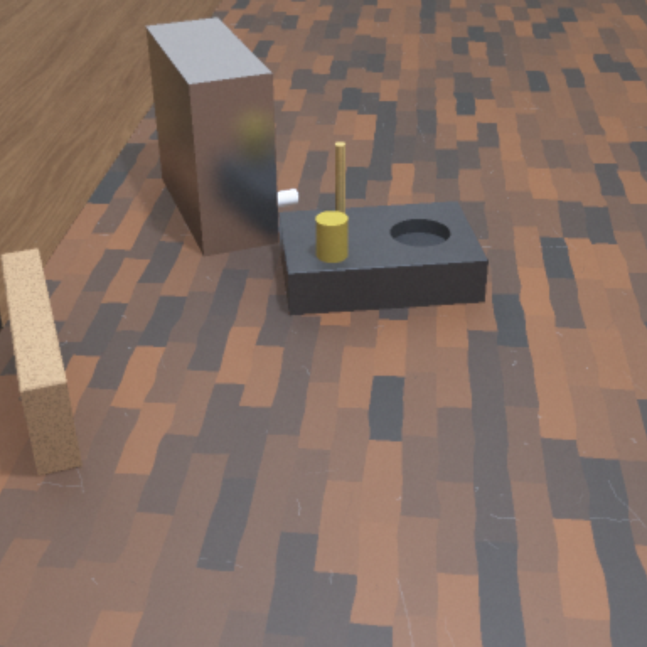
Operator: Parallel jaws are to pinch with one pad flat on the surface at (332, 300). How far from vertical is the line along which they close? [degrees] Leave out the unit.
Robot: 90
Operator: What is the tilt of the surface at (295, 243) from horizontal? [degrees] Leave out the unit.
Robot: 0
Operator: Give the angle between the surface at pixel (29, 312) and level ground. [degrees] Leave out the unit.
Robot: 0
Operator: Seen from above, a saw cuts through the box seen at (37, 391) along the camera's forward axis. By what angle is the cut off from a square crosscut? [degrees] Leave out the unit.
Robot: 71
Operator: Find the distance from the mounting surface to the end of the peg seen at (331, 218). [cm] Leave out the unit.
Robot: 2.1
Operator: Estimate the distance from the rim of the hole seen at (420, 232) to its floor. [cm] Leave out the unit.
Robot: 0.8
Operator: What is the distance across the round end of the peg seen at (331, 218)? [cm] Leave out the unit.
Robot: 1.6
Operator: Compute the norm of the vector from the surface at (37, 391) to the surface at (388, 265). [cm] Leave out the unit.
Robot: 18.9
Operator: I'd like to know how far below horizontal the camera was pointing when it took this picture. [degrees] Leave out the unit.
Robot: 33
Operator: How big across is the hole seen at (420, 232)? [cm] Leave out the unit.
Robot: 3.1
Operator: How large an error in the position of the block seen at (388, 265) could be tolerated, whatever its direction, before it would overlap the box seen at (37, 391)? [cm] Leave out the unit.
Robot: 11.4
